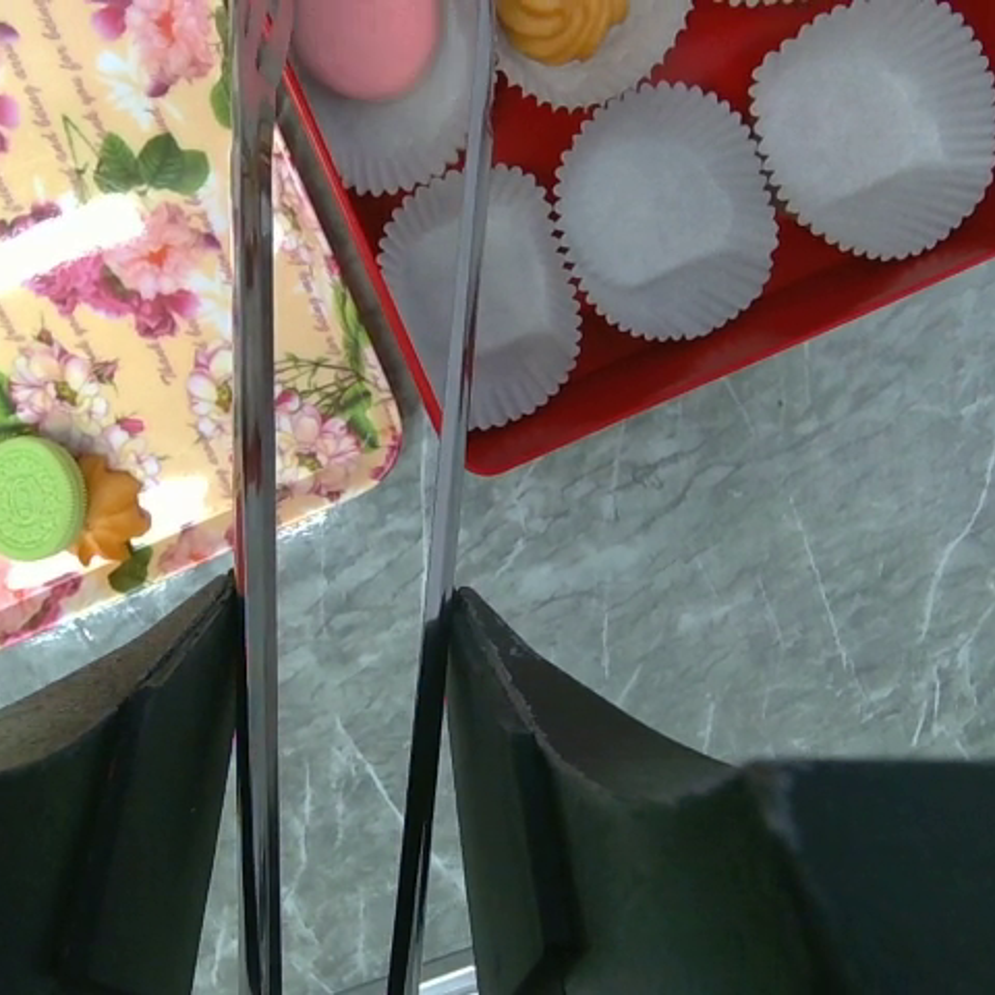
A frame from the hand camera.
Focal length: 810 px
Operator: If a horizontal line swept down the image from its top edge, which would it touch first, the green cookie at (x=30, y=496) or the pink cookie at (x=370, y=50)?
Robot: the pink cookie
Operator: To approach the pink cookie at (x=370, y=50) from the side away from the green cookie at (x=30, y=496), do I come in from the right or left, in the camera view?
Robot: right
Operator: Suppose the green cookie at (x=30, y=496) is rotated so it points at the pink cookie at (x=370, y=50). Does it then point right or left in the camera's view?
Robot: right
Operator: In a y-up frame laid over the photo, is the y component of the offset vector from the green cookie at (x=30, y=496) toward the pink cookie at (x=370, y=50) positive or negative?
Robot: positive
